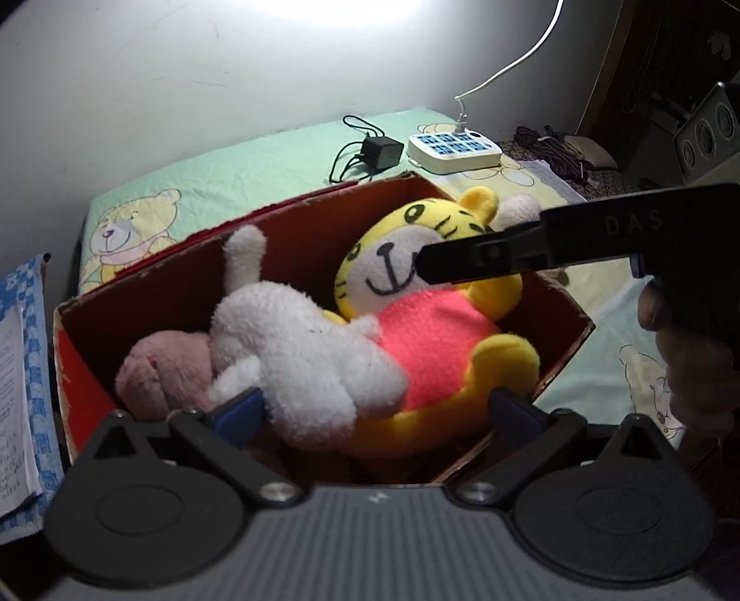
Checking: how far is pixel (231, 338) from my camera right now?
172 mm
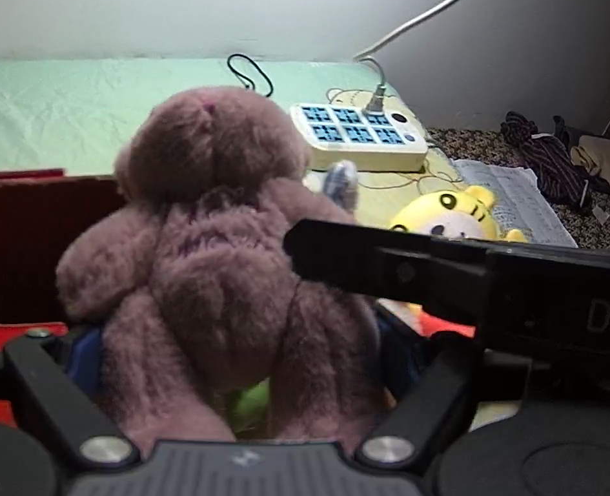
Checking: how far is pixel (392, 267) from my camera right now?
105 mm
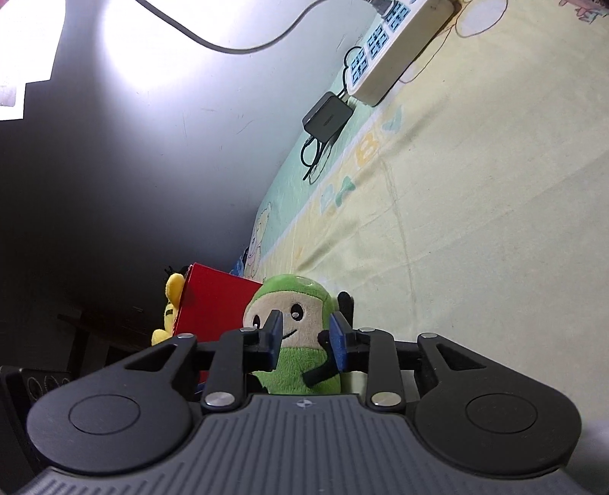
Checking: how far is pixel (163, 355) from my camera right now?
73 mm
